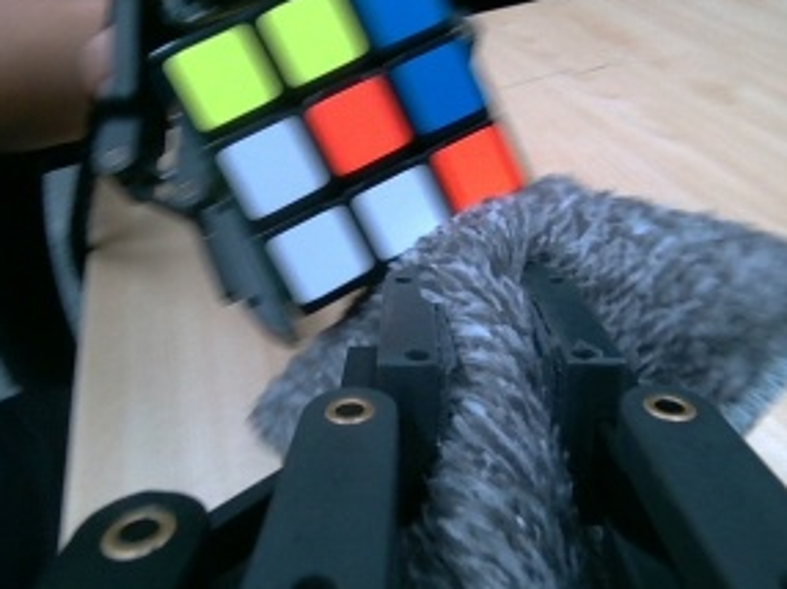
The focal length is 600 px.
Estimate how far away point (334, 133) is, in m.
0.116
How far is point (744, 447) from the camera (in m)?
0.062
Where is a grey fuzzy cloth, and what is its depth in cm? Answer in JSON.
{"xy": [719, 301], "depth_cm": 9.4}
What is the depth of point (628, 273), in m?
0.097
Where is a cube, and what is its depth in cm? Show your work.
Location: (400, 207)
Edge pixels: (364, 232), (438, 195)
Size in pixels = √((438 - 364)² + (232 - 195)²) = 83 px
Actual size ≈ 1.6 cm
Distance = focal length × actual size / size in pixels = 600 × 1.6 / 83 = 11.6 cm
